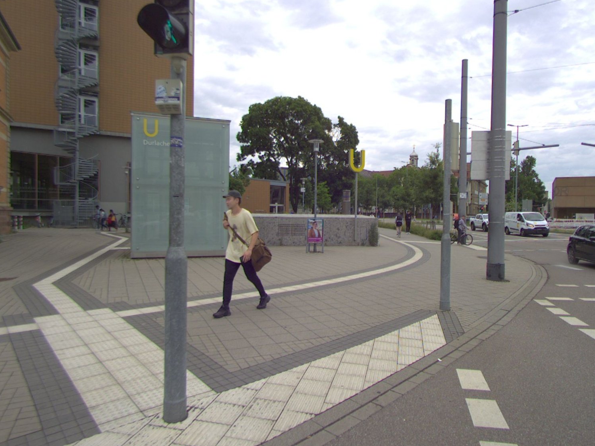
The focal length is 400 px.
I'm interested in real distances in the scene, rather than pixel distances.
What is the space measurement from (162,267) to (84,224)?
28055 millimetres

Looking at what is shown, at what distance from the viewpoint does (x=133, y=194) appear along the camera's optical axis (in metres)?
12.0

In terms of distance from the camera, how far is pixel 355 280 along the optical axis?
28.9 ft

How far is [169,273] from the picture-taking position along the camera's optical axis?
358 inches

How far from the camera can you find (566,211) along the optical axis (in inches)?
2492

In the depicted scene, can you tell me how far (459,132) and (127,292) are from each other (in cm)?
635

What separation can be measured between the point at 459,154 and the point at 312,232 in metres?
8.59

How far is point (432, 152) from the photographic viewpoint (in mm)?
32371

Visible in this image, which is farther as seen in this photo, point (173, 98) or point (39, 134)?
point (39, 134)

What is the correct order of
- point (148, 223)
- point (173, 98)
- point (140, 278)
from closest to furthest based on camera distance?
point (173, 98) < point (140, 278) < point (148, 223)

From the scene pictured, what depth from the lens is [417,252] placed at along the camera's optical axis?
15.9 metres

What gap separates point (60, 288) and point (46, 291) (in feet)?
0.77

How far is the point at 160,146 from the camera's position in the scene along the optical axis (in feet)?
40.0

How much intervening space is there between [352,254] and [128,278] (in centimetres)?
793

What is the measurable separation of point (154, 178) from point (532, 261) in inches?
528

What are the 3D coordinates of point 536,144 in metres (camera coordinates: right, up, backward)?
(14.73, 4.66, -23.42)

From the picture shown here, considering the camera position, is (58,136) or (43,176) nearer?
(58,136)

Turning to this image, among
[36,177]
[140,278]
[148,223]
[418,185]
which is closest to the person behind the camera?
[140,278]

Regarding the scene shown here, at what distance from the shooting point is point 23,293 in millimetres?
7103

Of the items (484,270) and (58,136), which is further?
(58,136)

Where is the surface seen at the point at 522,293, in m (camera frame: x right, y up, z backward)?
(4.70, -1.42, -7.99)

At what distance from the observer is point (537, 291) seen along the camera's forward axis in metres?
8.36

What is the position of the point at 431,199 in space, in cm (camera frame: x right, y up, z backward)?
(1105, 185, -3190)
